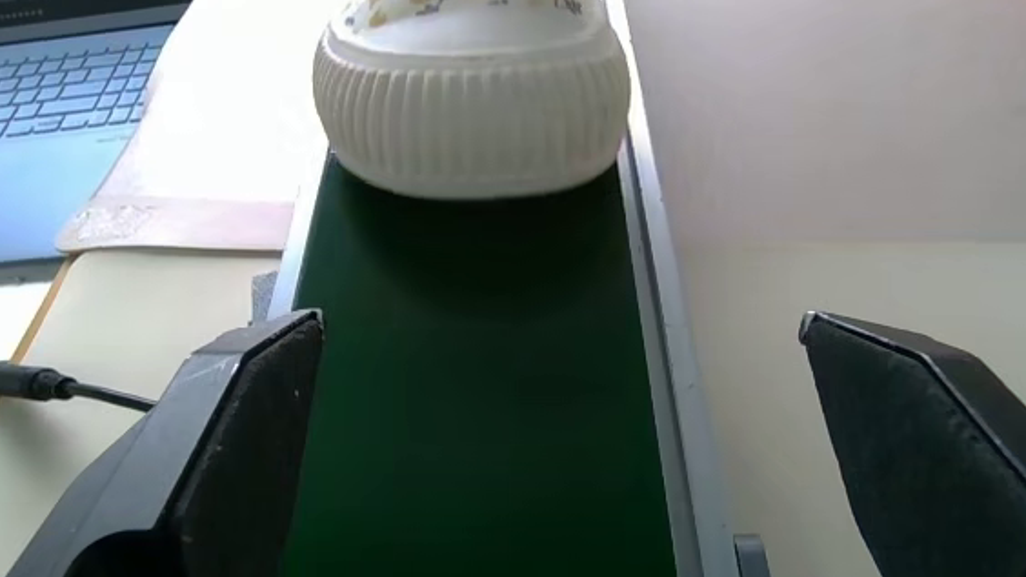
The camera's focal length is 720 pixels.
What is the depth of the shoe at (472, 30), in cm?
19.9
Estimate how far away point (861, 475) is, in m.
0.09
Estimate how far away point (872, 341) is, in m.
0.09
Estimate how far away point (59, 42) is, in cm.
47.4
